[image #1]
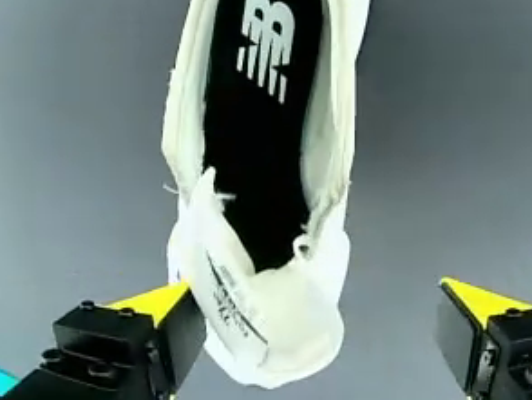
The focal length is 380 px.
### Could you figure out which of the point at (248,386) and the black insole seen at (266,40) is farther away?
point at (248,386)

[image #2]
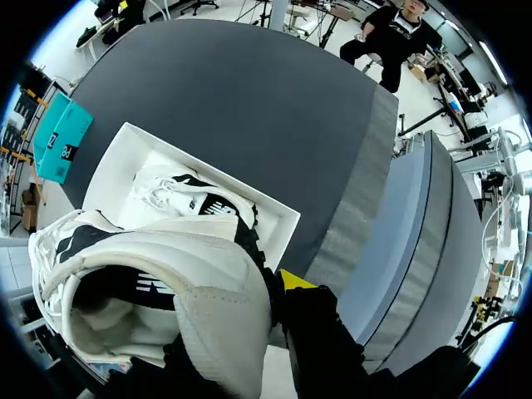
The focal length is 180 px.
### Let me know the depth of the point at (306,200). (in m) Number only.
0.40

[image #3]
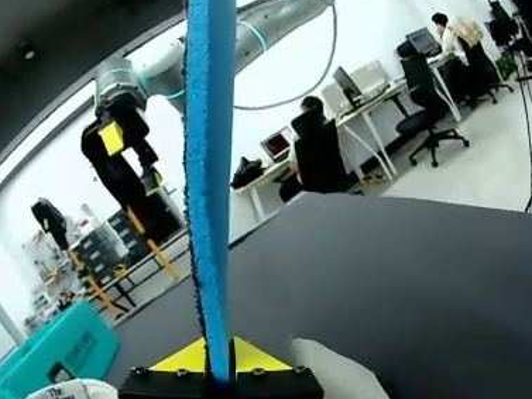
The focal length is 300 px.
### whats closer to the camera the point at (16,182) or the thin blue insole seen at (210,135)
thin blue insole seen at (210,135)

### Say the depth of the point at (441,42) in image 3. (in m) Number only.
3.48

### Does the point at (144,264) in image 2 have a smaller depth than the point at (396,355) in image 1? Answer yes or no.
yes

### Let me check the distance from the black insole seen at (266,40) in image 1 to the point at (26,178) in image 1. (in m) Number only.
0.25

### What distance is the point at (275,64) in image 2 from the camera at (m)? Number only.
0.44

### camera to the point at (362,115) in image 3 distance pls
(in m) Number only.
3.04

